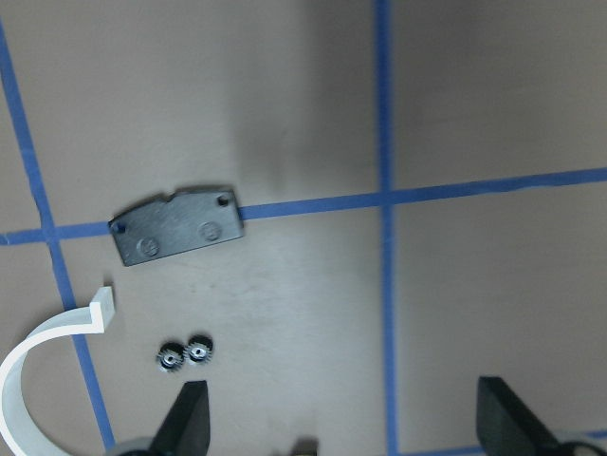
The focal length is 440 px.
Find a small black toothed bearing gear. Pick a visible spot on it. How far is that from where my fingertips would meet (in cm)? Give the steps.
Where the fingertips would meet: at (340, 387), depth ≈ 16.0 cm
Small black toothed bearing gear: at (199, 349), depth ≈ 34.7 cm
Forward = object depth - fingertip depth = 34.7 - 16.0 = 18.7 cm
Right of the fingertips ≈ -9.6 cm
Down from the fingertips ≈ 3.6 cm
Distance = sqrt(forward^2 + right^2 + down^2) = sqrt(18.7^2 + (-9.6)^2 + 3.6^2) = 21.3 cm
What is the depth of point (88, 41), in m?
0.280
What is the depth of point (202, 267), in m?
0.330
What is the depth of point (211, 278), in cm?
33.3
